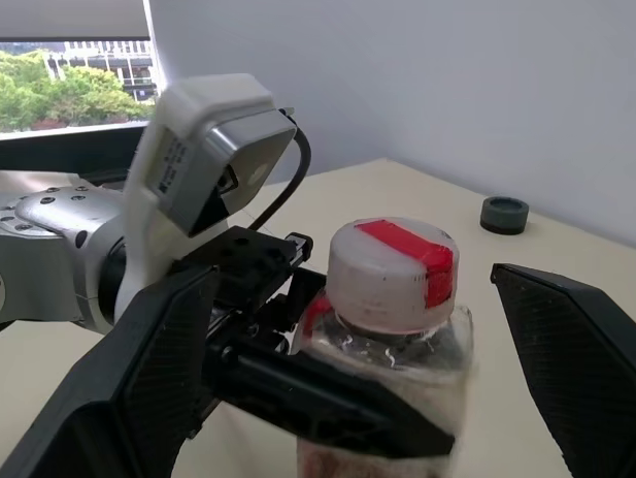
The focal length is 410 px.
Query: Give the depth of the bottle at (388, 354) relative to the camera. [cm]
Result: ~11 centimetres
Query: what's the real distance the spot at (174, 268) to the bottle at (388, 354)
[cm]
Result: ~8 centimetres
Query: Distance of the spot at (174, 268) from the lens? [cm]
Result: ~15 centimetres
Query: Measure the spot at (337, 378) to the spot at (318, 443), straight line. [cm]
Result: ~2 centimetres
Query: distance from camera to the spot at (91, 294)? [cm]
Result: ~17 centimetres
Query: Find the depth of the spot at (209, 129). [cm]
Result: ~11 centimetres
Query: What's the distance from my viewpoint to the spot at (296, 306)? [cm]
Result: ~18 centimetres
